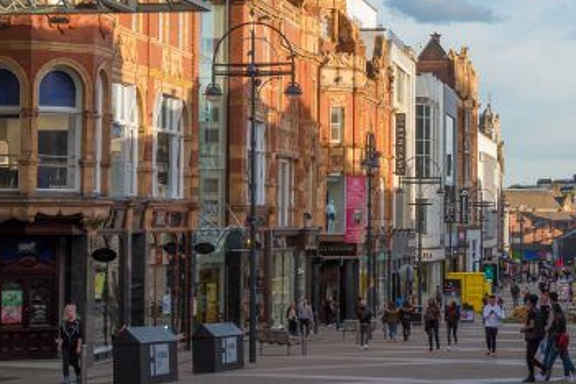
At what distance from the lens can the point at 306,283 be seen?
228 ft

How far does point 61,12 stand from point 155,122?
1043 cm

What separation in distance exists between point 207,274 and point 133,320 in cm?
937

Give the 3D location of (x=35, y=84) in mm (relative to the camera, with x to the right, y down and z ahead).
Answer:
(-6217, -2646, 39502)

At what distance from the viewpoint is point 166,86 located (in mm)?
48566

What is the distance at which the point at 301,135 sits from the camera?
67.0m

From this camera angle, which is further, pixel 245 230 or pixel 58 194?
pixel 245 230

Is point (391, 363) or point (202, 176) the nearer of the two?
point (391, 363)

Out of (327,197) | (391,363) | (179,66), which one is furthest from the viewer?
(327,197)

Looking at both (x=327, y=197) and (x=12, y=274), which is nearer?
(x=12, y=274)

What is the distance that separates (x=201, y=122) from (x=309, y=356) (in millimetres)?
15197

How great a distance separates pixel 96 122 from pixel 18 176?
2476 millimetres

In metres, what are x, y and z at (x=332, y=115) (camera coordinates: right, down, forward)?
(2.09, -3.59, 75.45)

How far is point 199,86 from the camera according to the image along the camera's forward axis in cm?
5273

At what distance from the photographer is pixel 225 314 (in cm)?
5760

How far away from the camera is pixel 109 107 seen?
41.3 metres

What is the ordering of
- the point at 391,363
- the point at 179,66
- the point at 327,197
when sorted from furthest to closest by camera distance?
1. the point at 327,197
2. the point at 179,66
3. the point at 391,363

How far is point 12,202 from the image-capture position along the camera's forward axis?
39.2 m

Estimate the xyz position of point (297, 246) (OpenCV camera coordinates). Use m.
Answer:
(0.41, 2.25, 66.09)

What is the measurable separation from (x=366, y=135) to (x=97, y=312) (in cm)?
3679

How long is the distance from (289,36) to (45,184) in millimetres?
26737

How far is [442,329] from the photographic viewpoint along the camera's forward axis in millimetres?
69858

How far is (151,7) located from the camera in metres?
39.0
